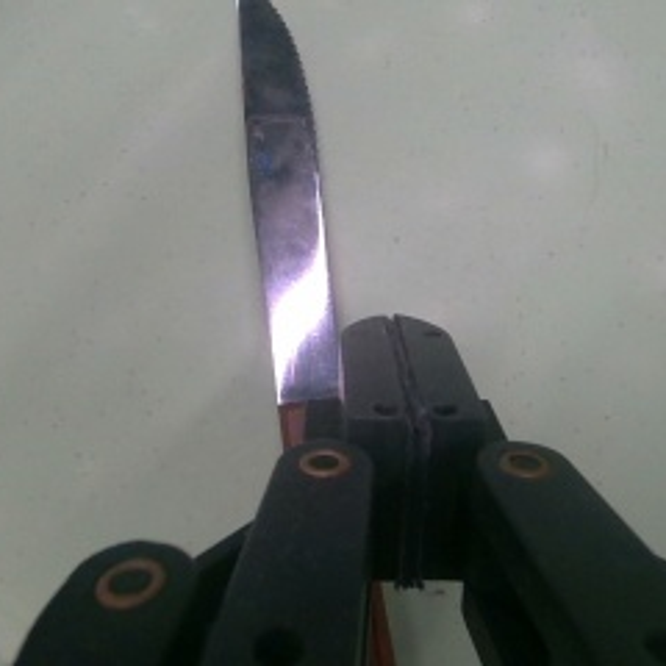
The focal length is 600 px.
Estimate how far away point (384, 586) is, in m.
0.098
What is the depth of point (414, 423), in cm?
7.9
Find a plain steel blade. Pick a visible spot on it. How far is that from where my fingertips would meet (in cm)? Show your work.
Where the fingertips would meet: pixel (379, 373), depth ≈ 11.4 cm
Plain steel blade: pixel (281, 123), depth ≈ 13.5 cm
Forward = object depth - fingertip depth = 13.5 - 11.4 = 2.1 cm
Right of the fingertips ≈ -2.0 cm
Down from the fingertips ≈ -5.5 cm
Distance = √(forward² + right² + down²) = √(2.1² + (-2.0)² + (-5.5)²) = 6.2 cm
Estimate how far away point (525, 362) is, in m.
0.119
